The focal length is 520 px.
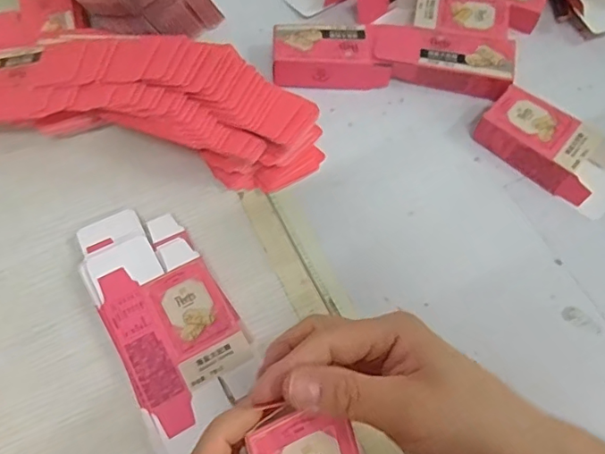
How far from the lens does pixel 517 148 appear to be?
45.2 centimetres

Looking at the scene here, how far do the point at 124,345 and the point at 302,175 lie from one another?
0.20 m

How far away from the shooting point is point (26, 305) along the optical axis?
0.41 meters

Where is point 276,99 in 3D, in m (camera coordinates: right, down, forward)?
(-0.021, -0.104, 0.430)

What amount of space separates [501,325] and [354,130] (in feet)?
0.70

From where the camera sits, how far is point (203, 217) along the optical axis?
1.460ft

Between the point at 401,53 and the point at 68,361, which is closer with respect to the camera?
the point at 68,361

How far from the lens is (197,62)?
1.391ft

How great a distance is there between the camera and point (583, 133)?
1.457 ft

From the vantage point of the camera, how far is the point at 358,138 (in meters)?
0.48

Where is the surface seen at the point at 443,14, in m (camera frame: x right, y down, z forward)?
(0.138, -0.207, 0.512)

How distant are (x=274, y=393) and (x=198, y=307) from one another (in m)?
0.17

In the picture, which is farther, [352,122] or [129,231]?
[352,122]

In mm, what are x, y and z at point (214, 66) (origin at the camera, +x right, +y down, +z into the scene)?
(-71, -129, 424)

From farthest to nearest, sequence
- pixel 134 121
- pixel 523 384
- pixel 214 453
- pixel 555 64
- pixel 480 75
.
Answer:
pixel 555 64 → pixel 480 75 → pixel 134 121 → pixel 523 384 → pixel 214 453

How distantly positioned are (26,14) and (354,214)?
36.2 centimetres

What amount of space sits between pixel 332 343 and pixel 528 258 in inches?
9.89

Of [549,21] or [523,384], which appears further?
[549,21]

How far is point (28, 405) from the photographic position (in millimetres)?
379

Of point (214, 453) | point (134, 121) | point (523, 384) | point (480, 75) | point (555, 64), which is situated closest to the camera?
point (214, 453)

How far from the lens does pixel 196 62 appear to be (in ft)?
1.39

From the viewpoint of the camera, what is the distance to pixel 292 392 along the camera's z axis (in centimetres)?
22.1

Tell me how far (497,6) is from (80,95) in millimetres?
401
